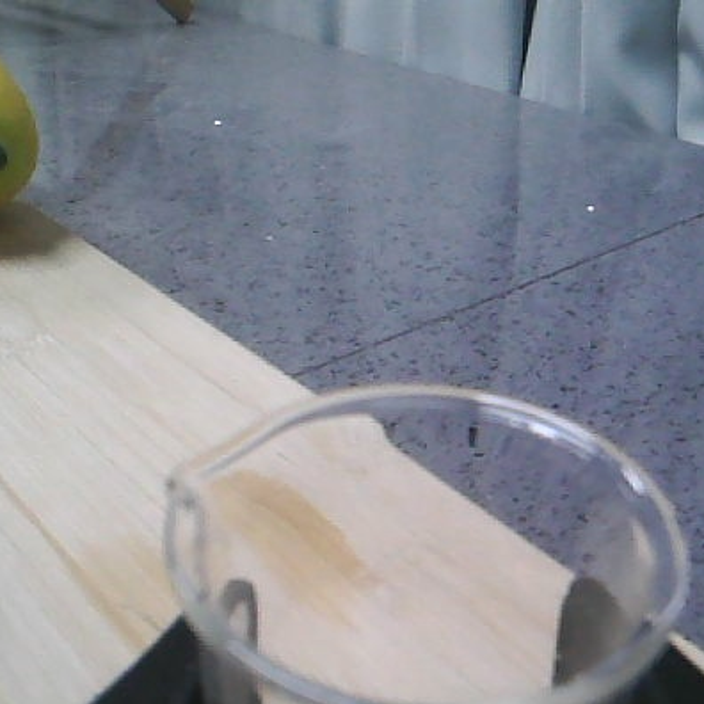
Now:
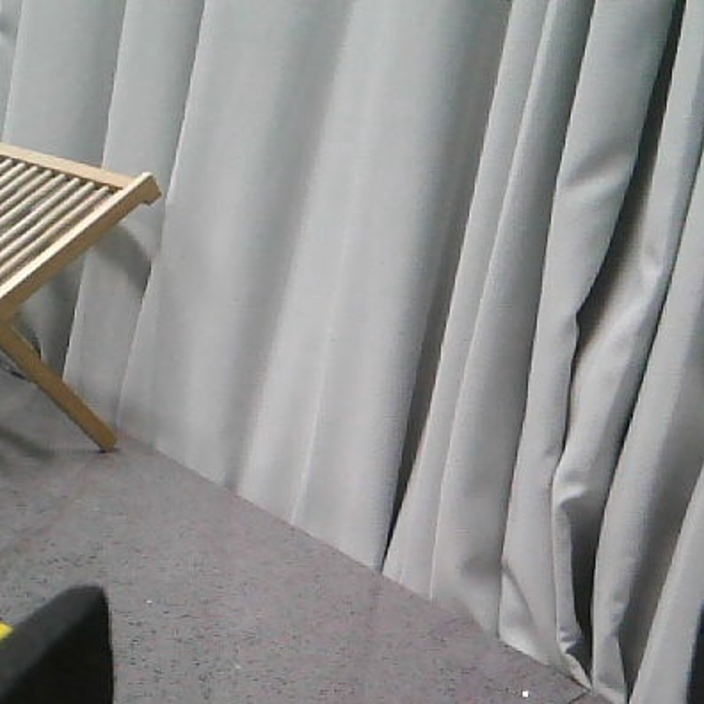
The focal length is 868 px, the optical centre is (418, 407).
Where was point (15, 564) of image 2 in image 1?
[64, 102]
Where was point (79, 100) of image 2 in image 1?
out of view
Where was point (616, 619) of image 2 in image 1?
out of view
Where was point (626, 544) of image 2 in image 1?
out of view
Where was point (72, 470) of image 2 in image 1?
[143, 38]
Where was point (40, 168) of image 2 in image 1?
out of view
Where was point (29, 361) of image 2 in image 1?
out of view
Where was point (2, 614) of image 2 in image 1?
[41, 136]
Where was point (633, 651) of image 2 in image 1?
out of view
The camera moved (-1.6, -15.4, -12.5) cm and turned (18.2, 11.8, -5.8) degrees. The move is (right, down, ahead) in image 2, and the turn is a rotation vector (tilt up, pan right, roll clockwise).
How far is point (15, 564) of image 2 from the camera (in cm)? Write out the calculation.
Match in image 1: (64, 102)
Lens distortion: small
Without the rotation = (64, 102) rotated by (-18.2, -11.8, 5.8) degrees = (-112, 330)
Shift in y = 330 - 564 = -234 px
Pixels from centre = 330 - 407 = -77 px
Depth = (focal length * move down - pixels from centre * move ahead) / shift = (868 * (-15.4) - (-77) * (-12.5)) / (-234) = (-13367.2 - 962.5) / (-234) = -14329.7 / (-234) = 61.2 cm
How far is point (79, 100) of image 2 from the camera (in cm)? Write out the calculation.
Match in image 1: out of view, so can't triangulate
Estimated depth: about 93.5 cm
